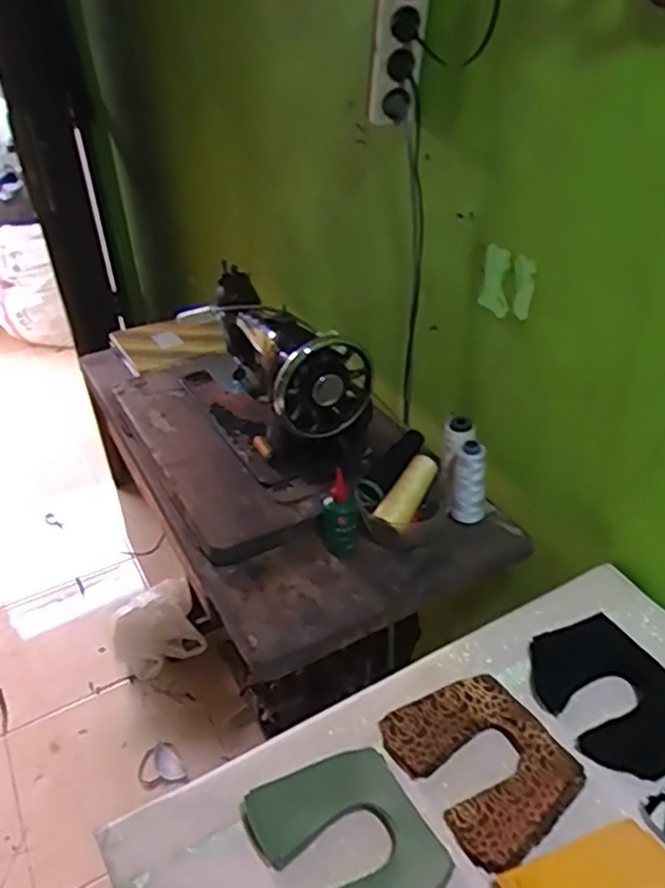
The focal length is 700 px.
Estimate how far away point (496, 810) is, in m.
0.621
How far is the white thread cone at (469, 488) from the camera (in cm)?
89.5
